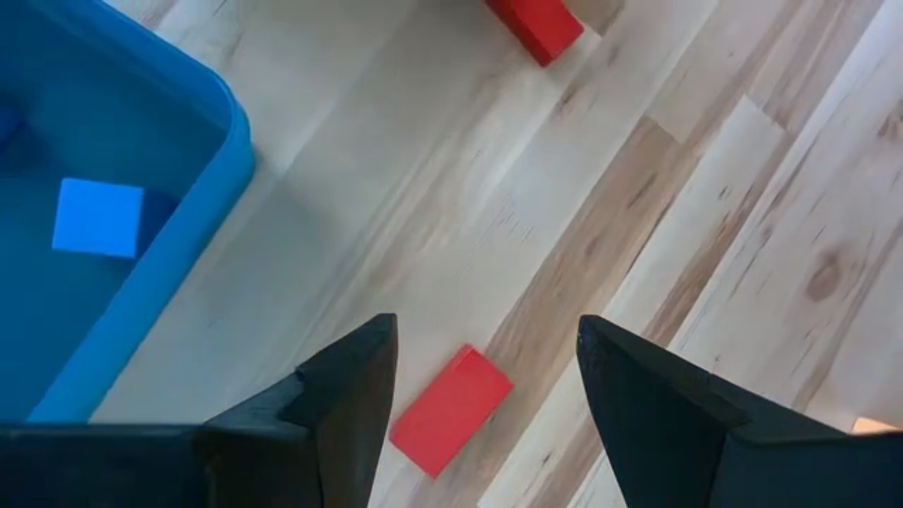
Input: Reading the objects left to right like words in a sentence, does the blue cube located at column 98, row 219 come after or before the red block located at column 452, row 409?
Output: before
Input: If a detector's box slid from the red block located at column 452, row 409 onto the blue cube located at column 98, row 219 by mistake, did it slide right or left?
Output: left
